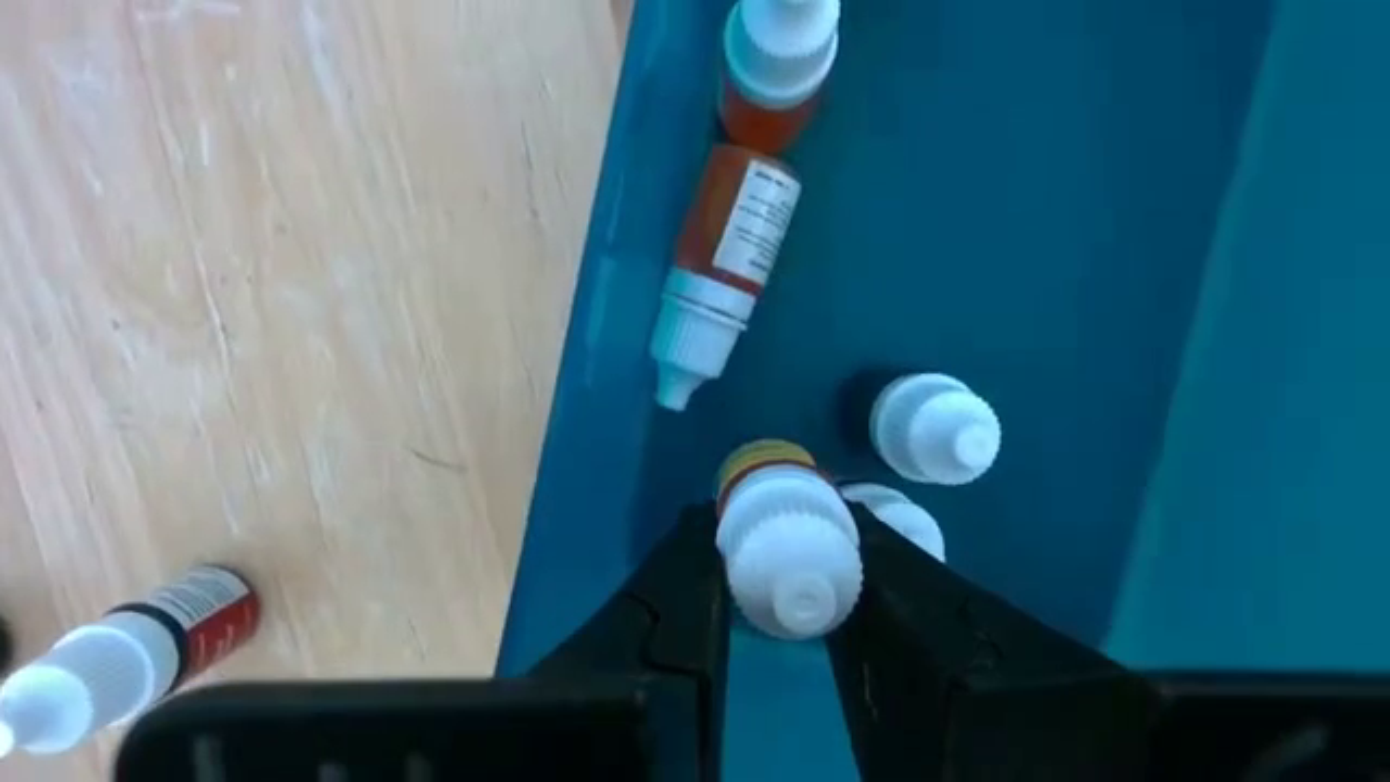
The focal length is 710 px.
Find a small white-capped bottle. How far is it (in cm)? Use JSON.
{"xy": [789, 535], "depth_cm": 7.6}
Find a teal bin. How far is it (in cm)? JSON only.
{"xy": [1089, 235], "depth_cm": 14.2}
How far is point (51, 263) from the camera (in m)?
0.14
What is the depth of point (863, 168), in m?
0.14
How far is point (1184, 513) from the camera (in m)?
0.14
